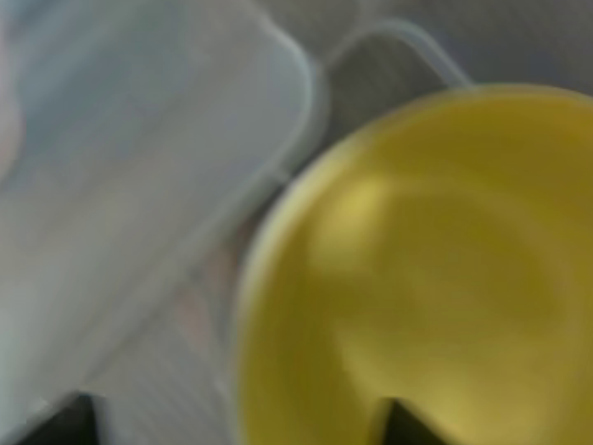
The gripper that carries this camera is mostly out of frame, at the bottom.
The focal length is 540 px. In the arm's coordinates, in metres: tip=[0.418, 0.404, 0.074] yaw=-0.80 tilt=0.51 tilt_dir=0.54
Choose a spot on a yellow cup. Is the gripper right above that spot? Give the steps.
Yellow cup: at (503, 277)
Going straight down, the gripper lands at: (201, 368)
Gap right in the image ~ 0.093 m
Gap up in the image ~ 0.030 m
Image right, in the arm's axes = (cos(yaw), sin(yaw)) = (cos(-0.80), sin(-0.80)) = (0.697, -0.717)
Image up, in the arm's axes = (-sin(yaw), cos(yaw)) = (0.717, 0.697)
Move = gap right * image right + gap up * image up = 0.093 * (0.697, -0.717) + 0.030 * (0.717, 0.697) = (0.086, -0.046) m
Goal = tip + move = (0.418, 0.404) + (0.086, -0.046) = (0.504, 0.358) m
Length of the move = sqrt(0.086**2 + (-0.046)**2) = 0.098 m
Lined up (within 0.02 m)? 0.098 >= 0.02, so no
